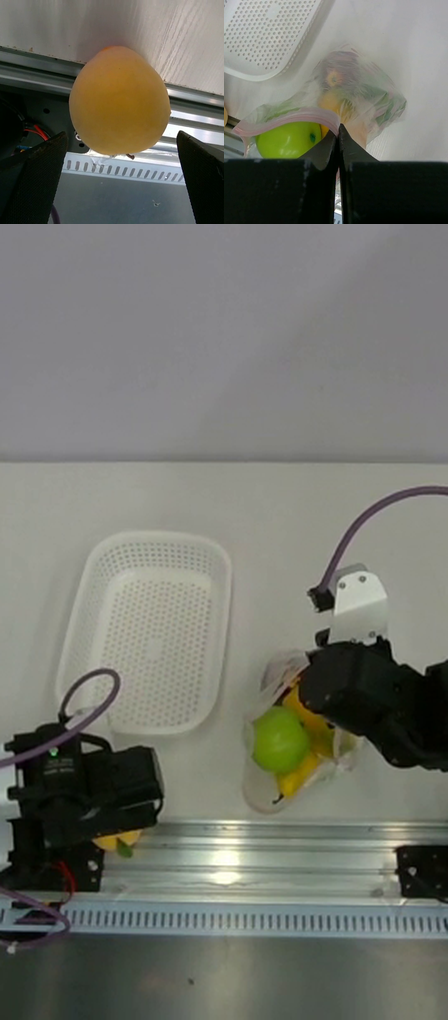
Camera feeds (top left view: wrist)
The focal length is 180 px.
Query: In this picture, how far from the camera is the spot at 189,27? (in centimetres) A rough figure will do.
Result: 15
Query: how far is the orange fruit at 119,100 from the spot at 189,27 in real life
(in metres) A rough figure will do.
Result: 0.09
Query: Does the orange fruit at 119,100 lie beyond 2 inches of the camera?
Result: Yes
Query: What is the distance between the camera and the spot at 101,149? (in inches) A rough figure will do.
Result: 5
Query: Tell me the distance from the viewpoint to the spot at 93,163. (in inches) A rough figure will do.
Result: 9
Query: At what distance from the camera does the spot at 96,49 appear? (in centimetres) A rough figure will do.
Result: 16
